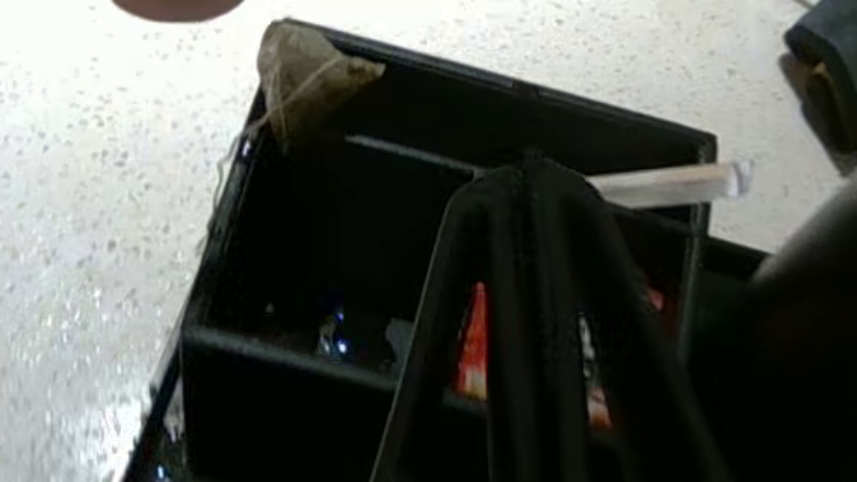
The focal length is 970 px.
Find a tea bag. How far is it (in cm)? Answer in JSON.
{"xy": [315, 76], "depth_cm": 32.3}
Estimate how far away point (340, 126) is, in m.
0.35
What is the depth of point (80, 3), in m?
0.45
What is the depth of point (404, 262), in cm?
35.5
